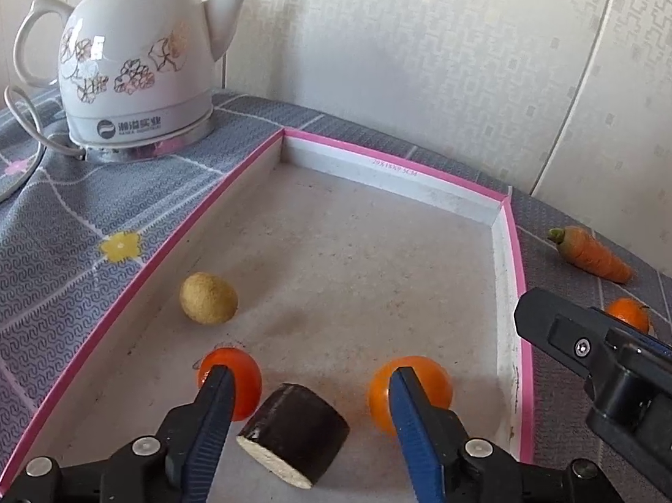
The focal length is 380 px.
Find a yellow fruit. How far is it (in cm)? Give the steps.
Location: (209, 300)
Edge pixels: (179, 298), (237, 298)
Size in pixels = 237 - 179 = 58 px
Actual size: about 2.8 cm
Distance = focal length * actual size / size in pixels = 380 * 2.8 / 58 = 18.3 cm
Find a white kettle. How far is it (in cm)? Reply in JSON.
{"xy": [141, 45], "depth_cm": 22.7}
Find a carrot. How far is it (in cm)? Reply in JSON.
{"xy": [581, 249], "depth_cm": 24.4}
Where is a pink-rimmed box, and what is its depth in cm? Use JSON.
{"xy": [359, 258], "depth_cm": 23.2}
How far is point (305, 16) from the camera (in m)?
0.33
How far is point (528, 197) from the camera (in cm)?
32.5
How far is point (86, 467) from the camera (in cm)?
6.9
